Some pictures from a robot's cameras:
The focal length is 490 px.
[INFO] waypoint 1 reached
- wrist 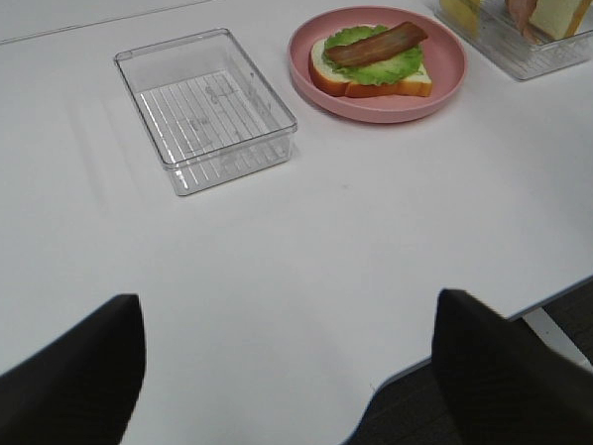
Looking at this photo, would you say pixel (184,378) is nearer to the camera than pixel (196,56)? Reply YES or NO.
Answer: YES
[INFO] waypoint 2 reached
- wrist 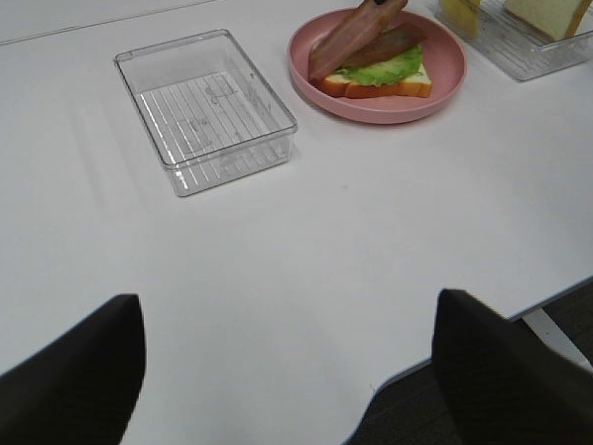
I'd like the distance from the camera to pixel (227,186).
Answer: 477 millimetres
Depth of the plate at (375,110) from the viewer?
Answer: 514 millimetres
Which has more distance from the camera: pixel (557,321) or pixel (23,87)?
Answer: Pixel (557,321)
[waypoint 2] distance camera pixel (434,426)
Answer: 1115 millimetres
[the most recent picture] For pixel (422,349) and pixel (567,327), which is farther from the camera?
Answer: Pixel (567,327)
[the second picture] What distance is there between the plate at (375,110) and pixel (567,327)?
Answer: 1043 millimetres
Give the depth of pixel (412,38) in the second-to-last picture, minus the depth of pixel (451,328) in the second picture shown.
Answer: 459 millimetres
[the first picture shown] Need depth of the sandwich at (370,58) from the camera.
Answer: 552 millimetres
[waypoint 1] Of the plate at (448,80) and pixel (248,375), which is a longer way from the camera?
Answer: The plate at (448,80)
